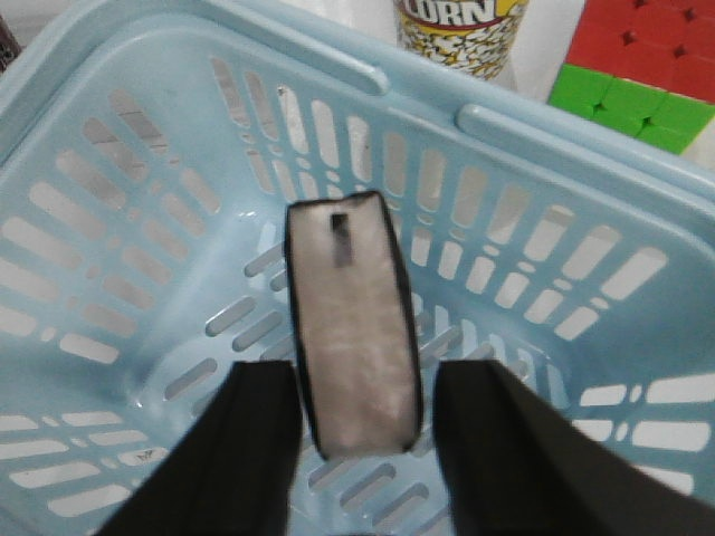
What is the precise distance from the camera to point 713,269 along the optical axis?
19.8 centimetres

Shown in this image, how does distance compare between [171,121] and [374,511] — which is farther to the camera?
[374,511]

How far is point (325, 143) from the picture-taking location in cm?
27.6

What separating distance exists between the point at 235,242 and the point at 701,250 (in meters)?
0.281

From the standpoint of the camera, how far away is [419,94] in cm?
21.9

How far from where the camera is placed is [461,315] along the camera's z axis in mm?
358

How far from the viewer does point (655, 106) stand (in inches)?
12.55

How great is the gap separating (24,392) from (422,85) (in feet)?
0.763

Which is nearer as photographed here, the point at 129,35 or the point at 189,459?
the point at 189,459

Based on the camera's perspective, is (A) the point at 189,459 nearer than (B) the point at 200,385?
Yes

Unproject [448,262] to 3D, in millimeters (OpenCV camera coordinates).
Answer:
(56, 5, 328)

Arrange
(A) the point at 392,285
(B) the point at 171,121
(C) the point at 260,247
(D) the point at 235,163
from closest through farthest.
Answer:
(A) the point at 392,285, (B) the point at 171,121, (D) the point at 235,163, (C) the point at 260,247

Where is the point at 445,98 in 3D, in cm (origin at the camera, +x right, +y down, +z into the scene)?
(3.5, -6.0, 21.4)

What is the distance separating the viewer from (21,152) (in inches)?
8.97

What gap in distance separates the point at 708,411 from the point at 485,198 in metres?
0.114

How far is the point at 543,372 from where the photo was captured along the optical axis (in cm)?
34.3

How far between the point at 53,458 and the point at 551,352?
274 millimetres

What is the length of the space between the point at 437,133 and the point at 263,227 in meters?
0.197

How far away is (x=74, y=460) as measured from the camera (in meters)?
0.258

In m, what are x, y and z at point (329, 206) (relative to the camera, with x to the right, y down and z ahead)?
(-0.005, -0.010, 0.114)

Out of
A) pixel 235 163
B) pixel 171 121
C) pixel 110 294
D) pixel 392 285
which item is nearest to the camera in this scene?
pixel 392 285

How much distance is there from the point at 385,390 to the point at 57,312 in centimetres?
23.9

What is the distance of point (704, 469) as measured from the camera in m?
0.181
